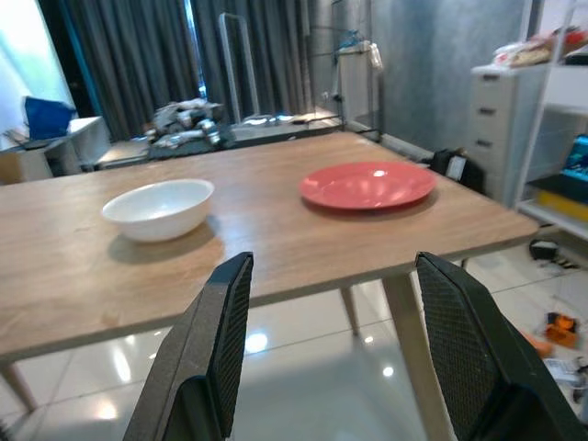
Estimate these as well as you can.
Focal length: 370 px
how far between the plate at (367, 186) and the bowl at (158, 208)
~31.6 cm
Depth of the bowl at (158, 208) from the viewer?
~54.3 cm
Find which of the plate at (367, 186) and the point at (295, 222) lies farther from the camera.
The plate at (367, 186)
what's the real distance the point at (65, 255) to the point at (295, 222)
~29.4 cm
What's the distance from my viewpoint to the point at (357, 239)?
~43.8 cm
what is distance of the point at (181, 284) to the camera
~38.4 cm
